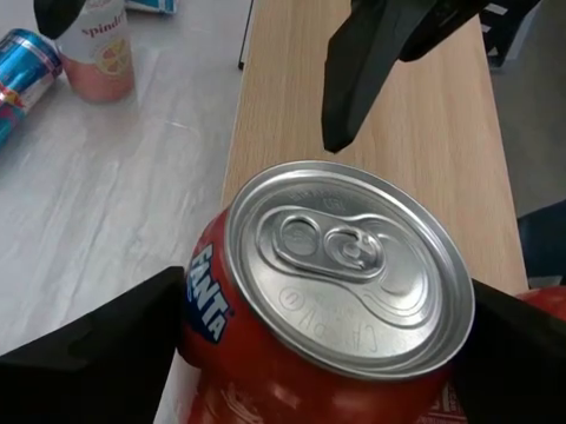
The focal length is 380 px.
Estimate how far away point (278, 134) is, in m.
0.24
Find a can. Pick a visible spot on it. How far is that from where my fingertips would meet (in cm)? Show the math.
Where the fingertips would meet: pixel (297, 282), depth ~ 11.0 cm
Can: pixel (330, 306), depth ~ 7.5 cm
Ahead = object depth - fingertip depth = 7.5 - 11.0 = -3.5 cm
Right of the fingertips ~ 0.3 cm
Down from the fingertips ~ -0.1 cm
Straight-line distance = sqrt(ahead**2 + right**2 + down**2) = sqrt((-3.5)**2 + 0.3**2 + (-0.1)**2) = 3.5 cm
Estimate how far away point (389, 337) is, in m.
0.07
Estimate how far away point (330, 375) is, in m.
0.07
